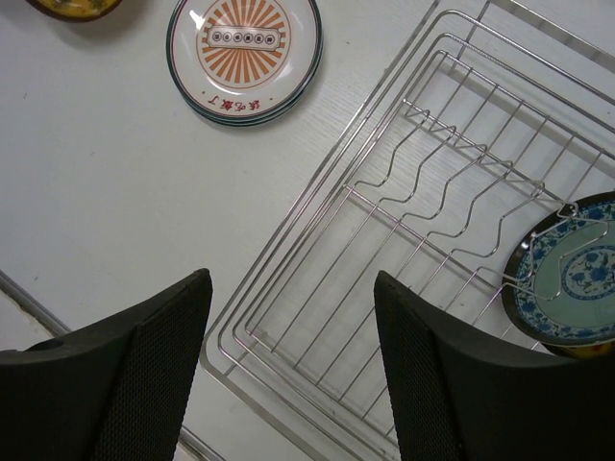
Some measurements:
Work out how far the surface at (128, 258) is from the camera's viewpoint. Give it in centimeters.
46.8 cm
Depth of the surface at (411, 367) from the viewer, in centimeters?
9.6 cm
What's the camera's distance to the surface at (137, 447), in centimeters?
8.6 cm
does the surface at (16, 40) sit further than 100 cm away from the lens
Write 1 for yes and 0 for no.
0
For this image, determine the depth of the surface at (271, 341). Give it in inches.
17.3 in
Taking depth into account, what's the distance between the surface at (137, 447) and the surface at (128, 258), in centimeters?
42.5 cm
